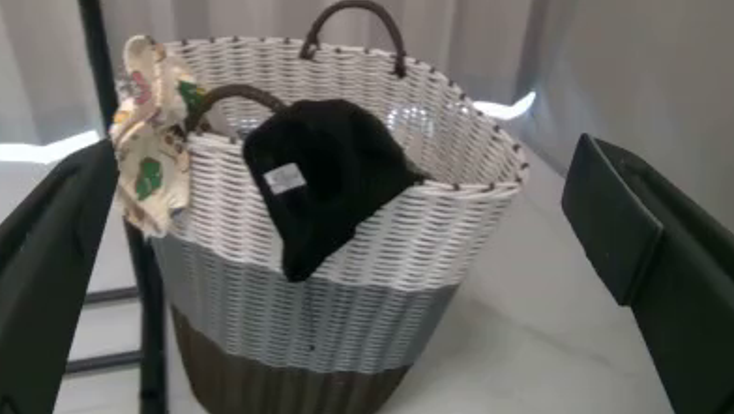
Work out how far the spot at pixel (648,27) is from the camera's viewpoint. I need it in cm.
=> The depth is 123.0 cm.
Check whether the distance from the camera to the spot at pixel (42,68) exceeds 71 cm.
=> Yes
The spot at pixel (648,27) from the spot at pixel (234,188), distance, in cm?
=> About 98.7 cm apart.
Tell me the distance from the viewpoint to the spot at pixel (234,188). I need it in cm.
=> 59.7 cm, roughly.
